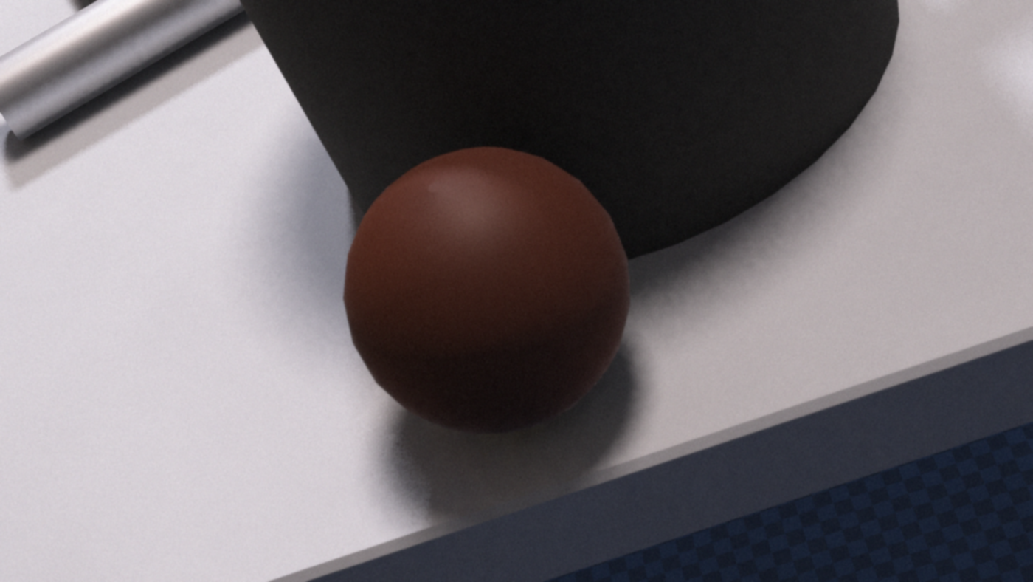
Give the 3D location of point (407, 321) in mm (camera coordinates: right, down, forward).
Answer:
(-24, 7, 430)

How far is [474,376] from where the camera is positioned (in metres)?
0.43

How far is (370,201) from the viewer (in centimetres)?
52.6

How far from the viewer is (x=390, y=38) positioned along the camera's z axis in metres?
0.46

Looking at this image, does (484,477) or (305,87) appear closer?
(484,477)

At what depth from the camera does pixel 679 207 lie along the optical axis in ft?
1.61

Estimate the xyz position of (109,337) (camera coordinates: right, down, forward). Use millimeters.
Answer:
(-114, 13, 551)

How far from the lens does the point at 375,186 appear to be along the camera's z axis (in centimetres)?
51.4

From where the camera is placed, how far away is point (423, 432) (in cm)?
48.1

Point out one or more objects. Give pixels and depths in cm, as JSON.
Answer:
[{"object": "ball", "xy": [486, 290], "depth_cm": 42.4}]

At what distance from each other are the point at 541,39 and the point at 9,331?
206 mm

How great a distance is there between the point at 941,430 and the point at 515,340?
10.4 cm

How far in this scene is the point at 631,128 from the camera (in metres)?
0.47

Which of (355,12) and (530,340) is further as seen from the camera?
(355,12)

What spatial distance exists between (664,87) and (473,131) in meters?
0.05

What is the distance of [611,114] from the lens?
467 millimetres

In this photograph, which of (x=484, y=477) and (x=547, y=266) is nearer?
(x=547, y=266)

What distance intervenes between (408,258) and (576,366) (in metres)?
0.04
